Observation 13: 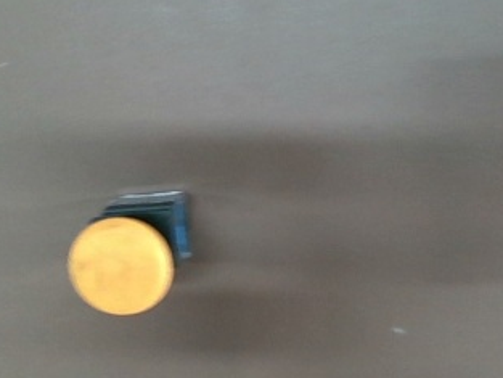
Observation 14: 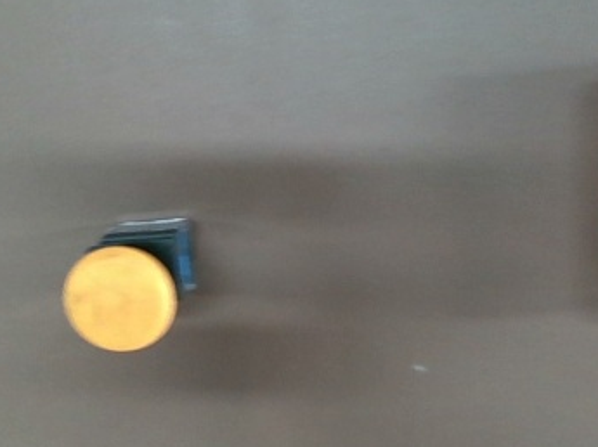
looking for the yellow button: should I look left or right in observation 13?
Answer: left
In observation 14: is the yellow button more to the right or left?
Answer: left
